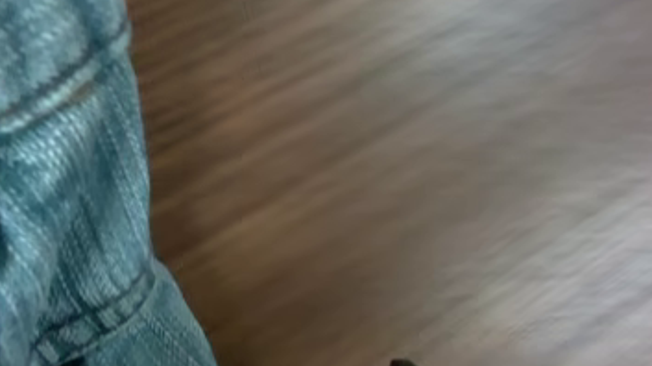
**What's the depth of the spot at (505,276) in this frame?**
13.6 centimetres.

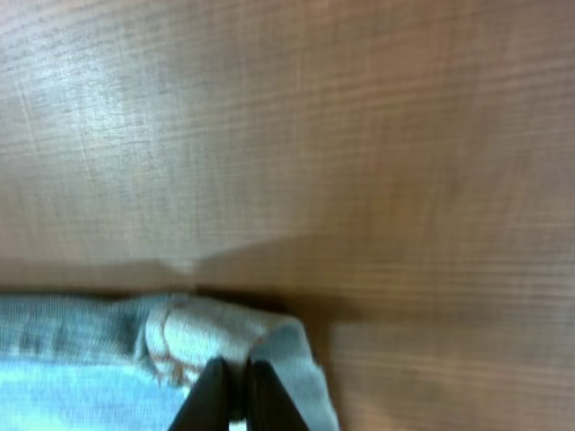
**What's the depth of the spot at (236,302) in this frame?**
11.3 centimetres.

